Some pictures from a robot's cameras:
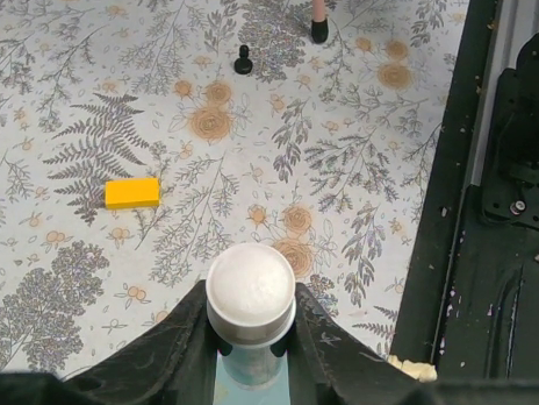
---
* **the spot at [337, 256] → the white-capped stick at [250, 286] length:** 38.4 centimeters
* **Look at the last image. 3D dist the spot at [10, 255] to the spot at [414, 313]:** 37.5 centimeters
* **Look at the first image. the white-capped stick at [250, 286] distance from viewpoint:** 9.6 centimeters
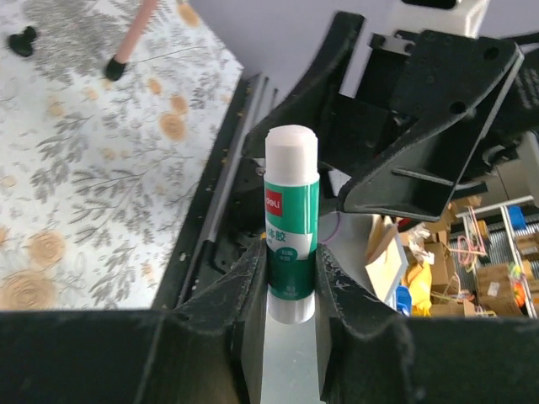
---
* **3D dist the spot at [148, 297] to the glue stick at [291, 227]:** 30.8 centimeters
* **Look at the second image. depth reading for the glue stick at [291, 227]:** 12.5 centimeters
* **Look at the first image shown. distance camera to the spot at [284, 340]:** 11.4 centimeters
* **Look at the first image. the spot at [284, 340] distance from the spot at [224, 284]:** 2.7 centimeters
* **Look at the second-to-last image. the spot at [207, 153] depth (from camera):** 51.6 centimeters
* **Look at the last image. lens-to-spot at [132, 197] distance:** 40.9 centimeters
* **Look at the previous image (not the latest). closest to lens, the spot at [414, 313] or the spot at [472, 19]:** The spot at [414, 313]
